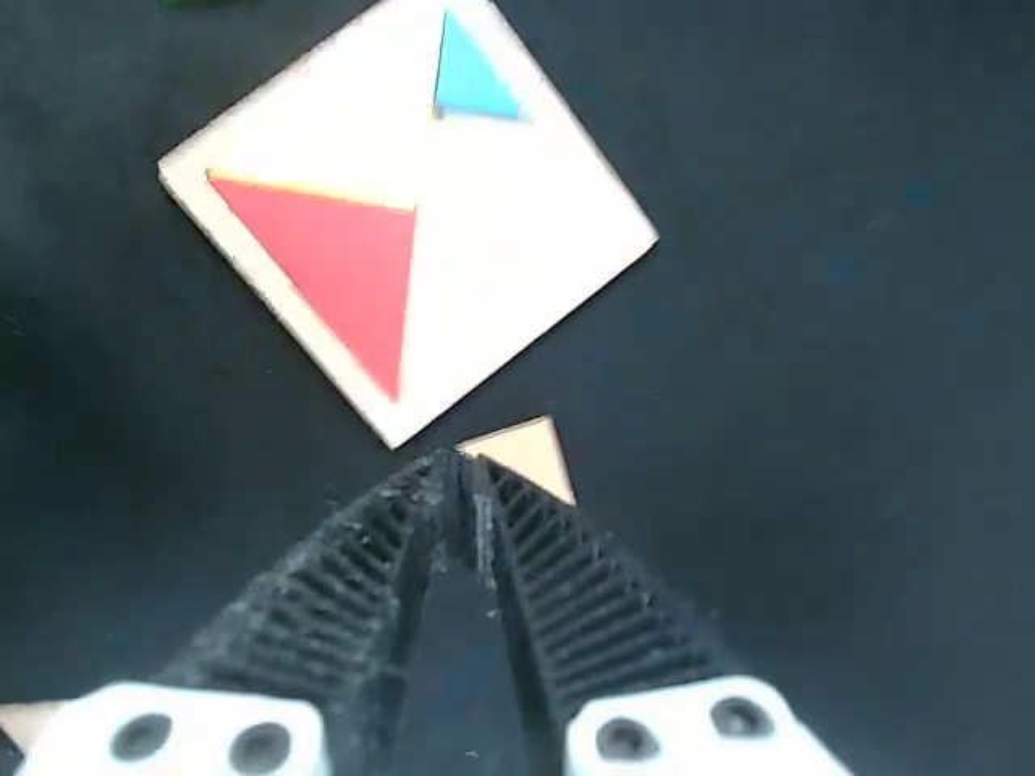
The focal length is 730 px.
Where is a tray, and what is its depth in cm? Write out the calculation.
Position in the image: (518, 212)
Opposite edges: (300, 59), (526, 346)
Size in the image = sqrt((526 - 300)**2 + (346 - 59)**2) = 365 px
Physical size ~ 12.2 cm
Distance from the camera = focal length * physical size / size in the image = 730 * 12.2 / 365 = 24.4 cm
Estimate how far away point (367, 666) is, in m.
0.085
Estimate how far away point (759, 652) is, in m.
0.303
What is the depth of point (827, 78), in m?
0.282
